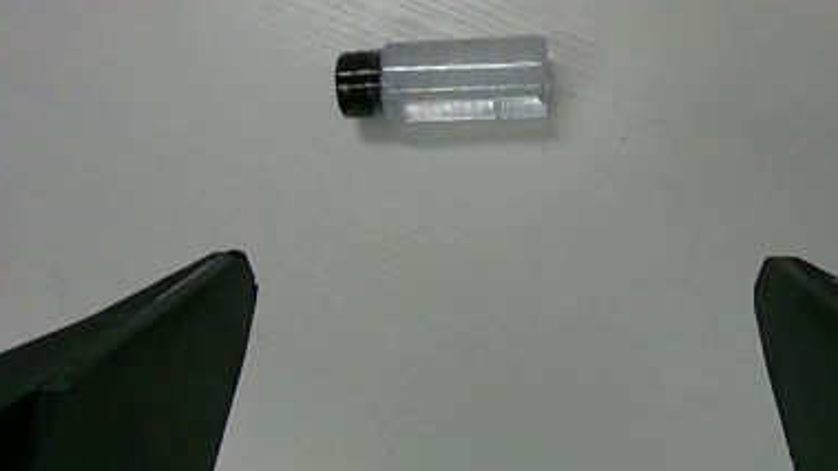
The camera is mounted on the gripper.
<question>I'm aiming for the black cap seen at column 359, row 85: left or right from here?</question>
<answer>I'm going with left.</answer>
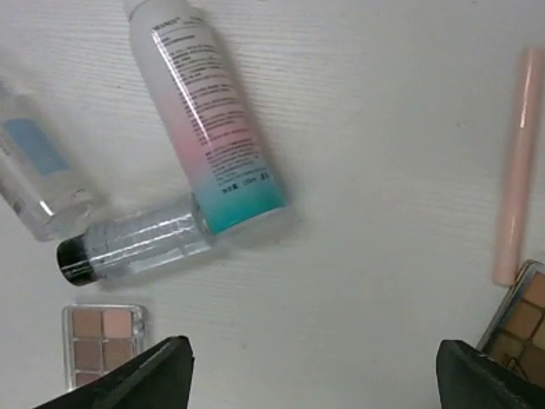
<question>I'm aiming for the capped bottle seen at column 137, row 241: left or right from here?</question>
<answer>I'm going with left.</answer>
